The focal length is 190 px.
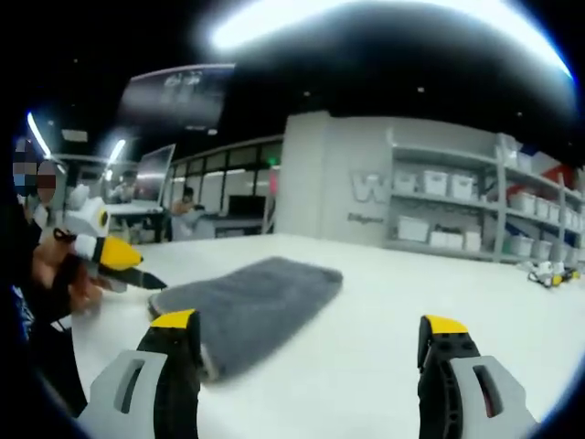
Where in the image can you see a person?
(188, 207)

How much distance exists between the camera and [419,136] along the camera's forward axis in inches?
87.47

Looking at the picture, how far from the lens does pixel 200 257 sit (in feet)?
1.683

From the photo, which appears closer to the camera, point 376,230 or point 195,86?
point 195,86

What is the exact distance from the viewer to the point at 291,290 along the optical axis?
30.5 centimetres

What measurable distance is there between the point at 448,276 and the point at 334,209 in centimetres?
227.2

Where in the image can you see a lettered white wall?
(384,187)

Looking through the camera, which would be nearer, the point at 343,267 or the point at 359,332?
the point at 359,332

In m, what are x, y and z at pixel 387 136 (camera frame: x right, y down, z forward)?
(1.195, -1.296, 2.396)

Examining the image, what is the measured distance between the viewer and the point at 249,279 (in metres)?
0.327

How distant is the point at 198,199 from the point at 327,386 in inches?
212.41

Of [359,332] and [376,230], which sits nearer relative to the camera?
[359,332]

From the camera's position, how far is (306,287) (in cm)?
32.3

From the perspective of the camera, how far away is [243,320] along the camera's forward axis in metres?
0.203

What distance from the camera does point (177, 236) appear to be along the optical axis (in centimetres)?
235.8

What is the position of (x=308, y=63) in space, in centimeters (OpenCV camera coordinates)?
(6.3, -231.7, 203.0)

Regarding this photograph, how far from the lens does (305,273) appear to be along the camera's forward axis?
394 mm

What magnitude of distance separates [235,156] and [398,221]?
380.5 centimetres

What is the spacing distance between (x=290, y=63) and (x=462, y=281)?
10.183ft
